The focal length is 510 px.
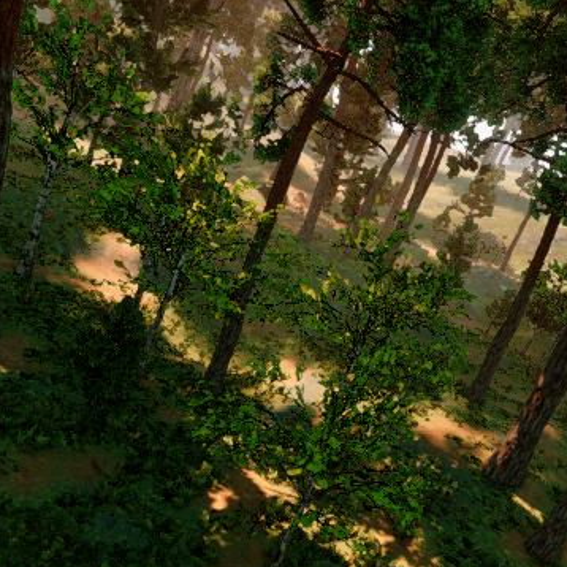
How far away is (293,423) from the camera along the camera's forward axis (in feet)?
56.0

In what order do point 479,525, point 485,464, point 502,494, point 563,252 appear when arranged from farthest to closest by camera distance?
point 563,252
point 485,464
point 502,494
point 479,525

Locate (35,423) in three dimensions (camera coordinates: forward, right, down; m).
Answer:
(12.52, -5.77, 3.39)

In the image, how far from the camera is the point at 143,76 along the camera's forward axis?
32.2 metres

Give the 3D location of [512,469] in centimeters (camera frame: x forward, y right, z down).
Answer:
(1543, 757, 614)

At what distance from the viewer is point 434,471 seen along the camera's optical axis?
51.7 feet

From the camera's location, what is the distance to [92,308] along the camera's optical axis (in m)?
20.9

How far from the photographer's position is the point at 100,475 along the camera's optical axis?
1155 cm

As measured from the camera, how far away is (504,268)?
4920 centimetres

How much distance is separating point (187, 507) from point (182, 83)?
148 ft

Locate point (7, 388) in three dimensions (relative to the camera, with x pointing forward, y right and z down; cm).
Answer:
(1346, -683, 273)

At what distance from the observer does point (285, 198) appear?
4844 centimetres

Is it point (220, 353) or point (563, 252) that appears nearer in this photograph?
point (220, 353)

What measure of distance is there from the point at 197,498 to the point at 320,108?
1297cm

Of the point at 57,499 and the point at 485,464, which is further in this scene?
the point at 485,464

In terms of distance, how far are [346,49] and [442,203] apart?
2182 inches

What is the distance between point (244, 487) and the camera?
12.9 m

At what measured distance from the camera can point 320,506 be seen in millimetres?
13038

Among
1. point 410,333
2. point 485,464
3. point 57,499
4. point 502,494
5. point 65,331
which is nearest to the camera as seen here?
point 57,499

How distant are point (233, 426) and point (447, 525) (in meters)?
8.22

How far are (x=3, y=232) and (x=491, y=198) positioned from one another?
48825mm

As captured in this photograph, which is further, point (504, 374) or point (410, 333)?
point (410, 333)

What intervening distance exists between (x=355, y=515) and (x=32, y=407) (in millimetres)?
8668
